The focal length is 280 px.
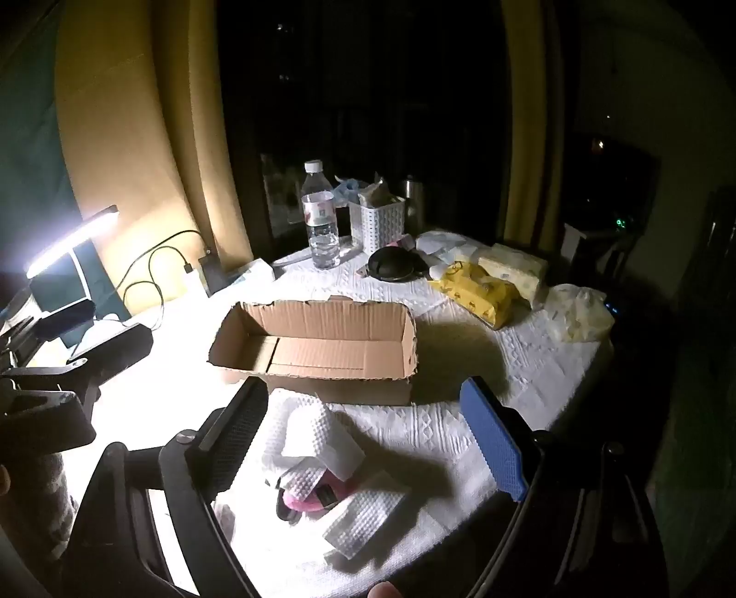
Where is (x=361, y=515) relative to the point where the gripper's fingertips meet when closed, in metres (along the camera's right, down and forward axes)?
(-0.004, 0.168, 0.083)

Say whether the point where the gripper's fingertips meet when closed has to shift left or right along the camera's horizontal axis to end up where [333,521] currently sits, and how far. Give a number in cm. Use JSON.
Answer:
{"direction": "left", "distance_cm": 2.9}

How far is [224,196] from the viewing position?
0.443 m

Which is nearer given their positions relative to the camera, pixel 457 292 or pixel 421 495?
pixel 421 495

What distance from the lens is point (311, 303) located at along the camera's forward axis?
40.0cm

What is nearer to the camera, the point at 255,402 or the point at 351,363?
the point at 255,402

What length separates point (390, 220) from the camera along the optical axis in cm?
59.7

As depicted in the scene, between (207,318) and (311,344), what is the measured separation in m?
0.225

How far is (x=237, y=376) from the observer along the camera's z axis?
315 millimetres

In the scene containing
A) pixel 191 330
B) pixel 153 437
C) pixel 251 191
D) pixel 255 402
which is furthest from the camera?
pixel 251 191

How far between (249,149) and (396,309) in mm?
437

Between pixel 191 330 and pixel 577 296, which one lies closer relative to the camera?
pixel 577 296

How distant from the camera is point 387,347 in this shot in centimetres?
41.4

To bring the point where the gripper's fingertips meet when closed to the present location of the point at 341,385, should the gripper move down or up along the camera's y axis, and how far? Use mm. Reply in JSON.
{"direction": "down", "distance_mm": 57}

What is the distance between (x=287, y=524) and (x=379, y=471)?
11.6cm

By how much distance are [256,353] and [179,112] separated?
0.415m

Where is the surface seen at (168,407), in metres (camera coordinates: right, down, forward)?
(-0.288, 0.157, 0.321)

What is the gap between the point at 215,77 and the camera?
29.2cm

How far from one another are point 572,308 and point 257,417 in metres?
0.490

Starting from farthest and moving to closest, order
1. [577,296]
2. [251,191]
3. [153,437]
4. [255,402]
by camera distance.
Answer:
[251,191]
[577,296]
[153,437]
[255,402]

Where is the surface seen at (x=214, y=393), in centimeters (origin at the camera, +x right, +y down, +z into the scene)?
(-21.6, 13.3, 35.0)

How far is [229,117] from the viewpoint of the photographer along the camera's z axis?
413mm

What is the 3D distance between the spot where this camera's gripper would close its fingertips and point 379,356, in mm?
274

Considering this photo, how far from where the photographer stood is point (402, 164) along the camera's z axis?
26.86 inches

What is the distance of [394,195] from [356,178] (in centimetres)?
9.8

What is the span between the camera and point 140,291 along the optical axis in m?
0.445

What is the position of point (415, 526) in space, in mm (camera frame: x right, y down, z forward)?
(51, 230, 217)
